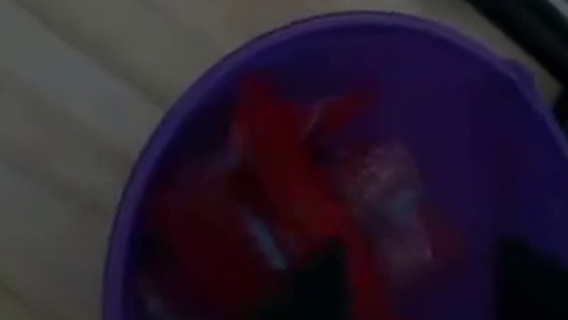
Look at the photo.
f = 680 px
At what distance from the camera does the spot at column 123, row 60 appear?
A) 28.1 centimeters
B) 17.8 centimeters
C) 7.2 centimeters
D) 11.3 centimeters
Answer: A
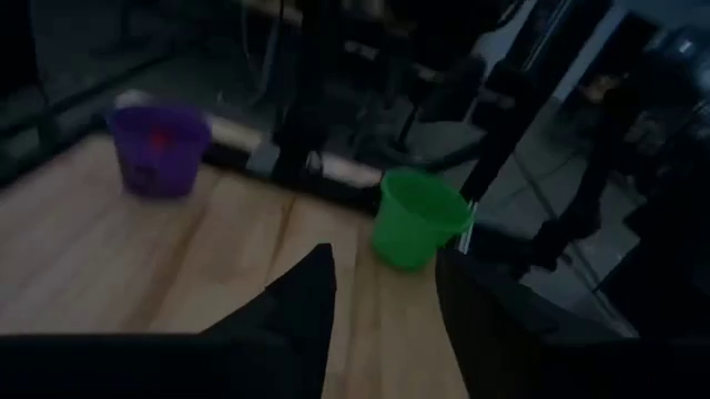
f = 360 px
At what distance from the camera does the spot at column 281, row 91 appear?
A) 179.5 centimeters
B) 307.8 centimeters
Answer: B
